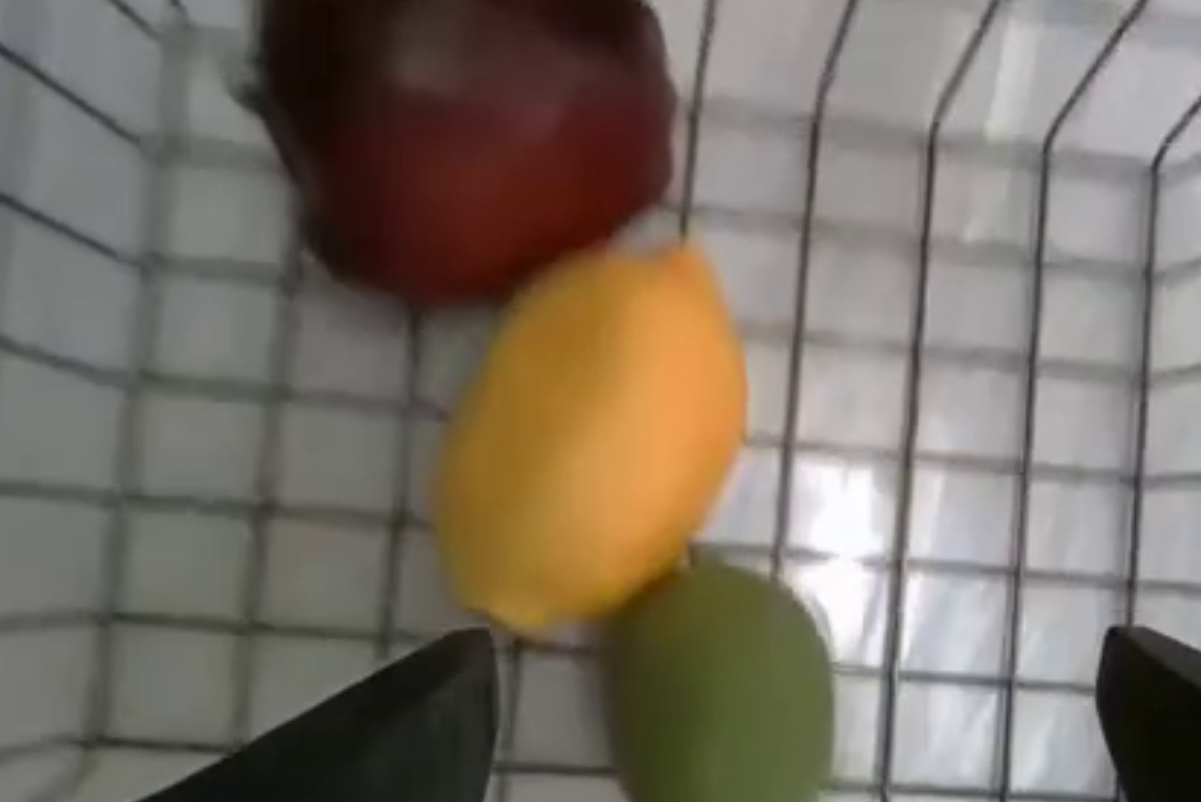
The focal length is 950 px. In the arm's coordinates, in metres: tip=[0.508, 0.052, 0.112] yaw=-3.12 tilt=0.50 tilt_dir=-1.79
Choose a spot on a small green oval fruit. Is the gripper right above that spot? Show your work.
Small green oval fruit: pixel (721, 701)
Where the gripper would land: (718, 656)
Gap right in the image ≈ 0.001 m
Gap up in the image ≈ -0.009 m
Image right, in the arm's axes = (cos(yaw), sin(yaw)) = (cos(-3.12), sin(-3.12)) = (-1.000, -0.022)
Image up, in the arm's axes = (-sin(yaw), cos(yaw)) = (0.022, -1.000)
Move = gap right · image right + gap up · image up = 0.001 · (-1.000, -0.022) + (-0.009) · (0.022, -1.000) = (-0.001, 0.009) m
Goal = tip + move = (0.508, 0.052) + (-0.001, 0.009) = (0.507, 0.061) m
Distance to move = √((-0.001)² + 0.009²) = 0.009 m
Lined up (within 0.02 m)? 0.009 < 0.02, so yes
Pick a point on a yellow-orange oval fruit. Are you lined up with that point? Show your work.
Yellow-orange oval fruit: pixel (593, 424)
Where the gripper would land: (718, 656)
Gap right in the image ≈ -0.024 m
Gap up in the image ≈ 0.041 m
Image right, in the arm's axes = (cos(yaw), sin(yaw)) = (cos(-3.12), sin(-3.12)) = (-1.000, -0.022)
Image up, in the arm's axes = (-sin(yaw), cos(yaw)) = (0.022, -1.000)
Move = gap right · image right + gap up · image up = -0.024 · (-1.000, -0.022) + 0.041 · (0.022, -1.000) = (0.025, -0.040) m
Goal = tip + move = (0.508, 0.052) + (0.025, -0.040) = (0.533, 0.012) m
Distance to move = √(0.025² + (-0.040)²) = 0.047 m
Lined up (within 0.02 m)? 0.047 ≥ 0.02, so no
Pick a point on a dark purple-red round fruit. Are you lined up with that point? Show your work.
Dark purple-red round fruit: pixel (467, 115)
Where the gripper would land: (718, 656)
Gap right in the image ≈ -0.046 m
Gap up in the image ≈ 0.090 m
Image right, in the arm's axes = (cos(yaw), sin(yaw)) = (cos(-3.12), sin(-3.12)) = (-1.000, -0.022)
Image up, in the arm's axes = (-sin(yaw), cos(yaw)) = (0.022, -1.000)
Move = gap right · image right + gap up · image up = -0.046 · (-1.000, -0.022) + 0.090 · (0.022, -1.000) = (0.048, -0.089) m
Goal = tip + move = (0.508, 0.052) + (0.048, -0.089) = (0.556, -0.037) m
Distance to move = √(0.048² + (-0.089)²) = 0.101 m
Lined up (within 0.02 m)? 0.101 ≥ 0.02, so no
